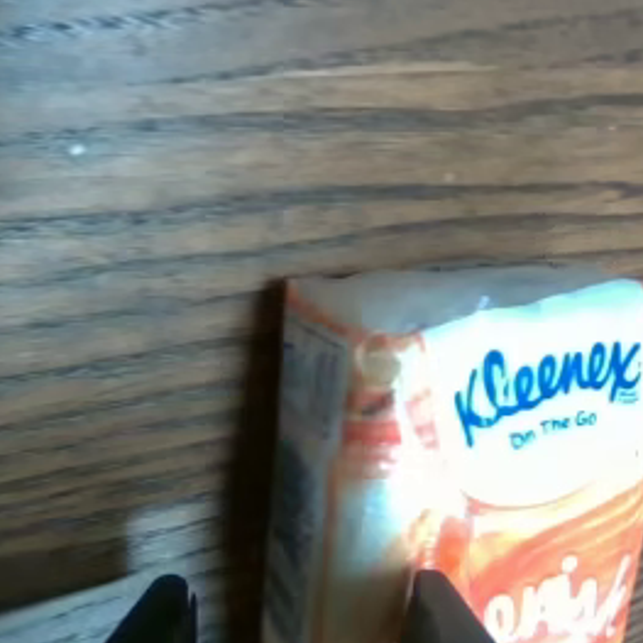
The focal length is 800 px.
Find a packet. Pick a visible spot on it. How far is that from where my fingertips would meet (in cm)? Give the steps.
Where the fingertips would meet: pixel (278, 615), depth ≈ 9.5 cm
Packet: pixel (475, 394), depth ≈ 9.0 cm
Forward = object depth − fingertip depth = 9.0 − 9.5 = -0.5 cm
Right of the fingertips ≈ 2.2 cm
Down from the fingertips ≈ -2.7 cm
Straight-line distance = √(forward² + right² + down²) = √((-0.5)² + 2.2² + (-2.7)²) = 3.5 cm
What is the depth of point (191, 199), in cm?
9.6
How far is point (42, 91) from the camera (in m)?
0.085
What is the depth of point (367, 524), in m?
0.089
